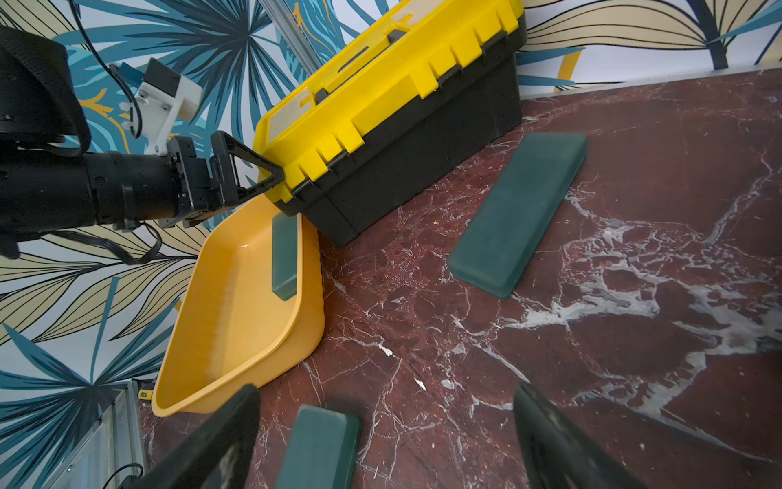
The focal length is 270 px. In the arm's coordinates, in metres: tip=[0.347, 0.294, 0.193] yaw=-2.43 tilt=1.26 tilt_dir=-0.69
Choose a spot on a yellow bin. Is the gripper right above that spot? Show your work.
Yellow bin: pixel (242, 335)
Going straight down, the gripper lands at: (493, 465)
Offset right in the image ≈ -0.350 m
Offset up in the image ≈ 0.171 m
Image right, in the arm's axes = (cos(yaw), sin(yaw)) = (cos(-2.43), sin(-2.43)) = (-0.757, -0.653)
Image up, in the arm's axes = (-sin(yaw), cos(yaw)) = (0.653, -0.757)
Move = offset right × image right + offset up × image up = -0.350 × (-0.757, -0.653) + 0.171 × (0.653, -0.757) = (0.377, 0.099) m
Goal = tip + move = (0.347, 0.294) + (0.377, 0.099) = (0.724, 0.393) m
Distance to move = √(0.377² + 0.099²) = 0.390 m
Lined up (within 0.02 m)? 0.390 ≥ 0.02, so no
